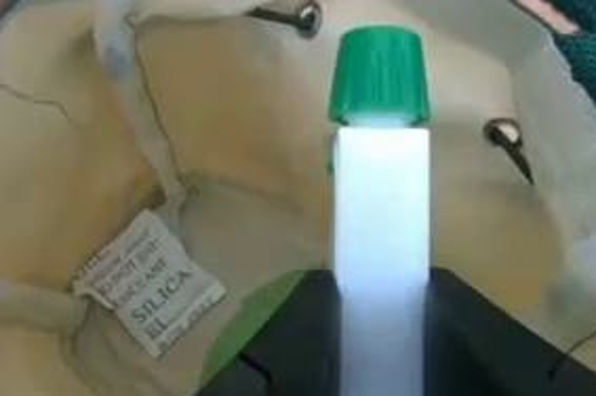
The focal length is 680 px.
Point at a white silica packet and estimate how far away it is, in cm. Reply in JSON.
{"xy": [148, 287], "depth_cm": 23.1}
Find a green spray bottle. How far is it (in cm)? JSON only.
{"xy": [380, 199], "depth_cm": 9.9}
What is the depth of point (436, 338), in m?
0.087
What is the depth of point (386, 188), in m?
0.099
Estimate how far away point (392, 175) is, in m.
0.099
